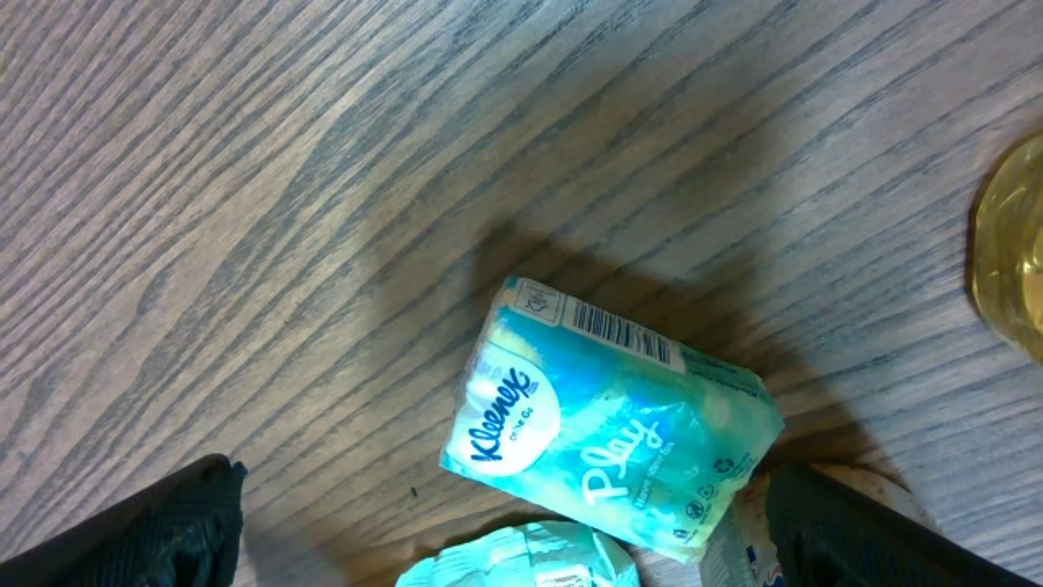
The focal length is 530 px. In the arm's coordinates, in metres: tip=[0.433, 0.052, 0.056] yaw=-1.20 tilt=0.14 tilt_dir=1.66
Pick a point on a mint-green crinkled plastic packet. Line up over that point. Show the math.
Mint-green crinkled plastic packet: at (613, 426)
Going straight down, the gripper lands at: (536, 382)
Offset right in the picture ≈ 0.019 m
Offset up in the picture ≈ -0.011 m
Picture right, in the arm's axes = (cos(yaw), sin(yaw)) = (cos(-1.20), sin(-1.20)) = (0.362, -0.932)
Picture up, in the arm's axes = (-sin(yaw), cos(yaw)) = (0.932, 0.362)
Move = offset right × picture right + offset up × picture up = 0.019 × (0.362, -0.932) + (-0.011) × (0.932, 0.362) = (-0.003, -0.022) m
Target = tip + move = (0.433, 0.052) + (-0.003, -0.022) = (0.430, 0.030) m
Length of the move = √((-0.003)² + (-0.022)²) = 0.022 m
Lined up already (within 0.02 m)? 0.022 ≥ 0.02, so no
